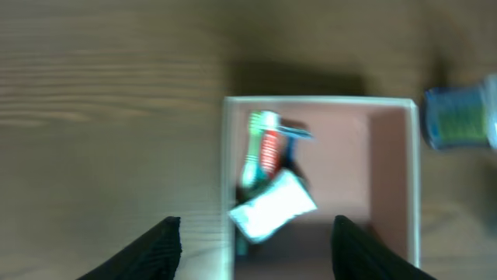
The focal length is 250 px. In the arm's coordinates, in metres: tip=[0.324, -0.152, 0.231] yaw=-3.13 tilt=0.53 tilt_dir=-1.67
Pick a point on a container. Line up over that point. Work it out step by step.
Container: at (358, 163)
Where the gripper would land: (237, 177)
Error right in the picture ≈ 0.164 m
Error up in the picture ≈ 0.019 m
Picture right, in the arm's axes = (cos(yaw), sin(yaw)) = (cos(-3.13), sin(-3.13)) = (-1.000, -0.012)
Picture up, in the arm's axes = (-sin(yaw), cos(yaw)) = (0.012, -1.000)
Move = error right × picture right + error up × picture up = 0.164 × (-1.000, -0.012) + 0.019 × (0.012, -1.000) = (-0.164, -0.021) m
Goal = tip + move = (0.324, -0.152) + (-0.164, -0.021) = (0.160, -0.173) m
Length of the move = √((-0.164)² + (-0.021)²) = 0.165 m
Lined up to begin with (within 0.02 m)? 0.165 ≥ 0.02, so no
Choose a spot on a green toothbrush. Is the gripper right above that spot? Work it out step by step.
Green toothbrush: at (251, 168)
Where the gripper would land: (237, 177)
Error right in the picture ≈ 0.017 m
Error up in the picture ≈ 0.012 m
Picture right, in the arm's axes = (cos(yaw), sin(yaw)) = (cos(-3.13), sin(-3.13)) = (-1.000, -0.012)
Picture up, in the arm's axes = (-sin(yaw), cos(yaw)) = (0.012, -1.000)
Move = error right × picture right + error up × picture up = 0.017 × (-1.000, -0.012) + 0.012 × (0.012, -1.000) = (-0.017, -0.012) m
Goal = tip + move = (0.324, -0.152) + (-0.017, -0.012) = (0.307, -0.164) m
Length of the move = √((-0.017)² + (-0.012)²) = 0.021 m
Lined up (within 0.02 m)? 0.021 ≥ 0.02, so no
